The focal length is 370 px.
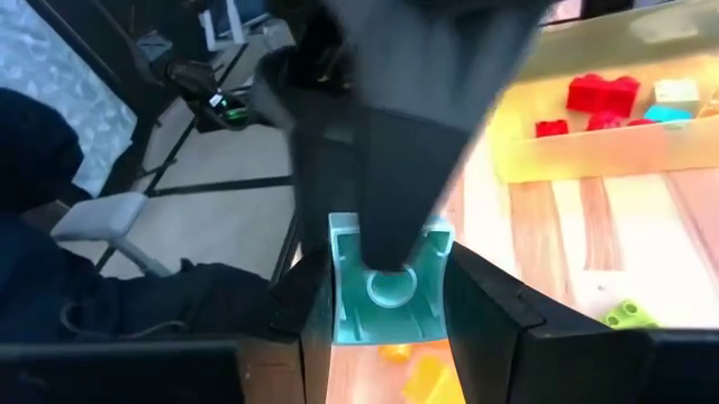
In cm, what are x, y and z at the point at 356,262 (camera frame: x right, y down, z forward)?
(0.0, 1.5, 9.0)

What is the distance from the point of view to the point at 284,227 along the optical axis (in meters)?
1.664

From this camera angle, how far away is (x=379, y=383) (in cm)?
30.1

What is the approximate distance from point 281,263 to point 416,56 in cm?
36.6

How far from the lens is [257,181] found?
1.951 meters

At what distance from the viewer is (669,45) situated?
41.5 centimetres

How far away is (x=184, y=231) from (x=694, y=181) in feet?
6.468

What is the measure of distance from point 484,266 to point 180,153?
105.07 inches

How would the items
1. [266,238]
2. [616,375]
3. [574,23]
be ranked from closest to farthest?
[616,375] < [574,23] < [266,238]

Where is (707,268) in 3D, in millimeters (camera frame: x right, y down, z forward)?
(268, 53, 277)

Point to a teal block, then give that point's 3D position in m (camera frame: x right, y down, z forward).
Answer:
(387,294), at (0.007, 0.024, 0.092)

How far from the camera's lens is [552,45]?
1.439 feet

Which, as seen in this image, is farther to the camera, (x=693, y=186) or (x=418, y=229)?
(x=693, y=186)

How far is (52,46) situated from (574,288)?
273.3cm

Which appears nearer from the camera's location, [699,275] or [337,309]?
[337,309]

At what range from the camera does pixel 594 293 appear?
11.49 inches

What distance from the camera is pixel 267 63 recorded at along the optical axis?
0.507ft

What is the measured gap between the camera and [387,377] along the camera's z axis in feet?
0.991
